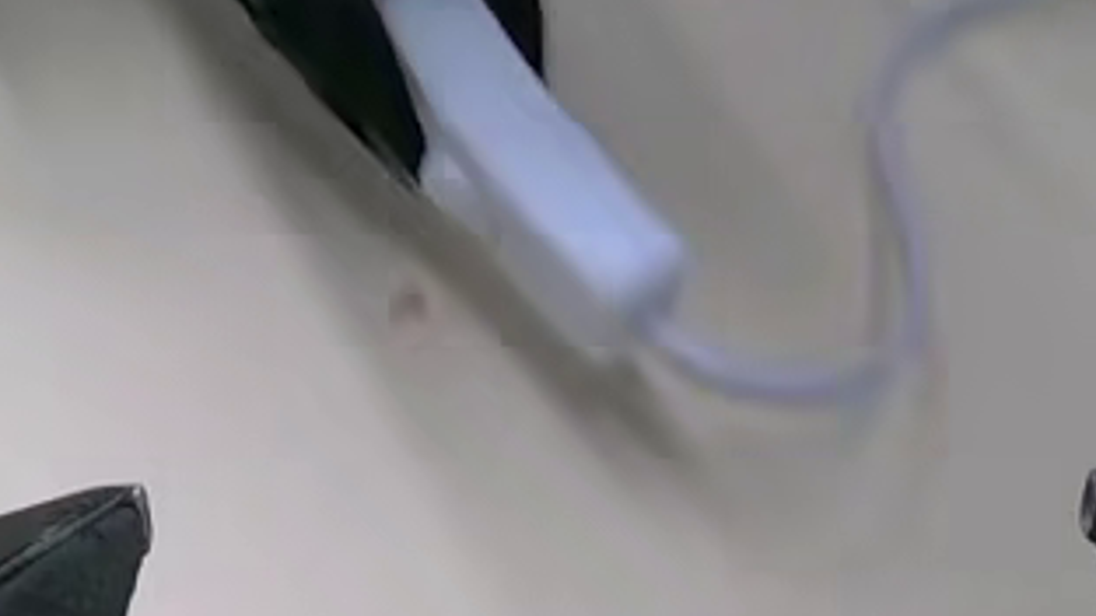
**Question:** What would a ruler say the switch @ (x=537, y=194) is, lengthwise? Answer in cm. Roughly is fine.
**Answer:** Roughly 6 cm.

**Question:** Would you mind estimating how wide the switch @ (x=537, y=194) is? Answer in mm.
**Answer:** 22 mm

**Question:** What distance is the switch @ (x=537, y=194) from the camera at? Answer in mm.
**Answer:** That's 193 mm.

